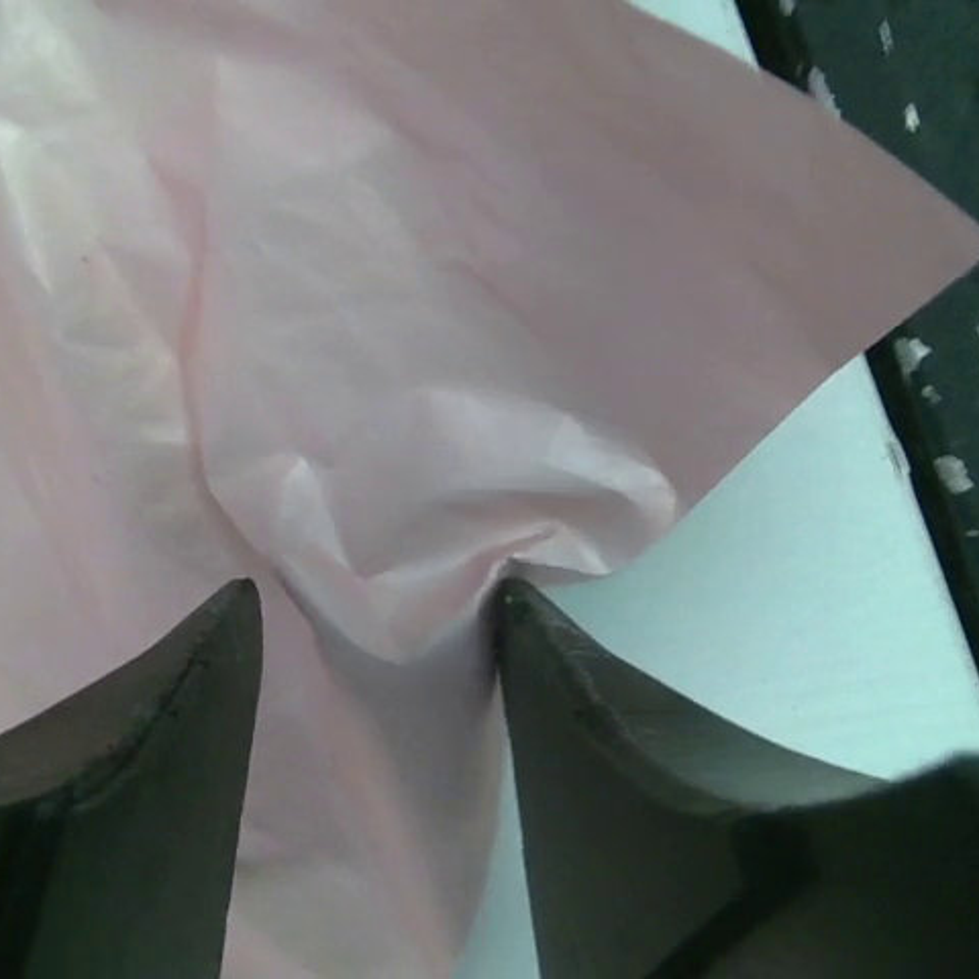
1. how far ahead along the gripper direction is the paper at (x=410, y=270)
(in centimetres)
~2.6 centimeters
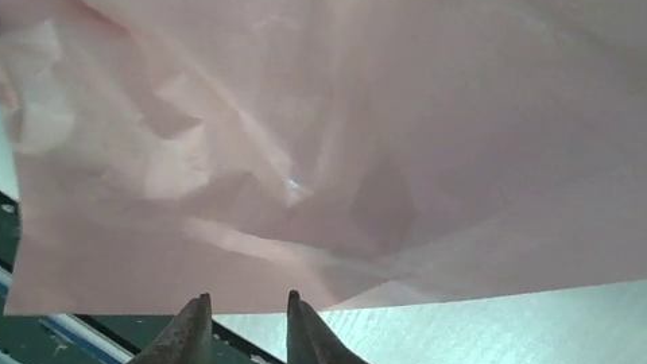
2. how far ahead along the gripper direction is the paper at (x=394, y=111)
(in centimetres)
~3.4 centimeters
